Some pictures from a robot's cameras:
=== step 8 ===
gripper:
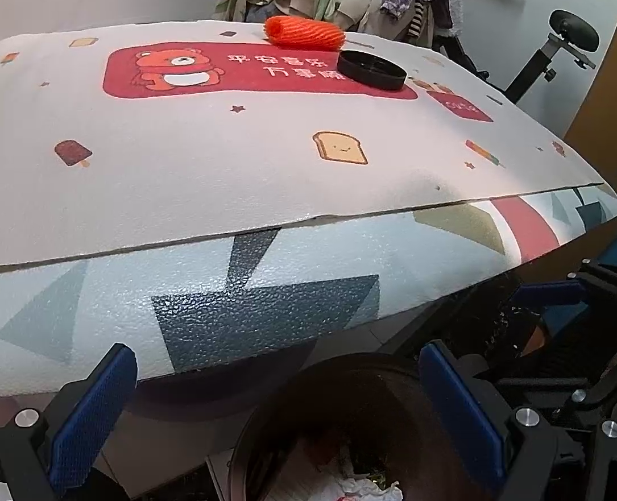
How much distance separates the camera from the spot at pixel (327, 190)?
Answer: roughly 22.9 centimetres
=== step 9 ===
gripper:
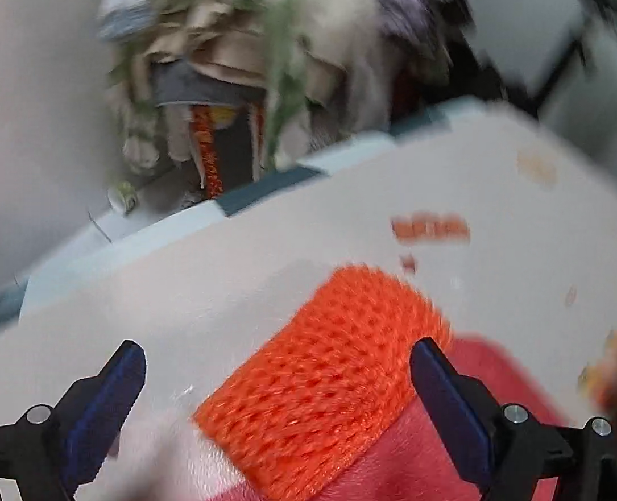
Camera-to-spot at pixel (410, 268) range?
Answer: roughly 22.6 centimetres
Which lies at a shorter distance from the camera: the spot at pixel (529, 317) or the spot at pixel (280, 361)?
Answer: the spot at pixel (280, 361)
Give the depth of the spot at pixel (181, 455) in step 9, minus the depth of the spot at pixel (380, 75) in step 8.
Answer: -24.4 centimetres
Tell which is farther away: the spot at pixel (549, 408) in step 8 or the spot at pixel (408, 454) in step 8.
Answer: the spot at pixel (408, 454) in step 8
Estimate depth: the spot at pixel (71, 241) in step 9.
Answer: roughly 81.1 centimetres
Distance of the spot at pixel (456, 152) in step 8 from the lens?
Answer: roughly 32.5 centimetres
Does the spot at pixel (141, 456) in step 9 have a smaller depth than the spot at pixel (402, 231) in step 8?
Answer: yes
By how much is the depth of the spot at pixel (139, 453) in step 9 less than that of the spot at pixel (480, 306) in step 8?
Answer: 77.3 centimetres
